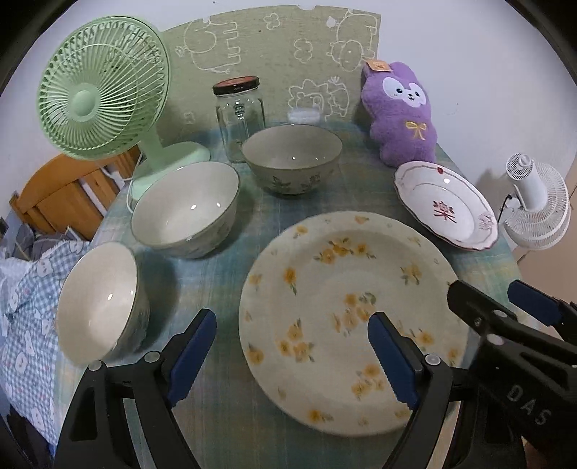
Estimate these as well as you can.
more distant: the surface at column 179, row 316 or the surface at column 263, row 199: the surface at column 263, row 199
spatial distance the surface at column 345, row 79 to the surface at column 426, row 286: 40 centimeters
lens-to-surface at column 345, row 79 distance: 33 centimeters
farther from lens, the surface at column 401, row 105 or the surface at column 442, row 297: the surface at column 401, row 105
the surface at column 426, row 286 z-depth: 18 centimeters
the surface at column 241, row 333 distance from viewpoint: 16 centimeters
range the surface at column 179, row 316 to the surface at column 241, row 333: 9 centimeters
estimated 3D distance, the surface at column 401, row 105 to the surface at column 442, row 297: 31 centimeters
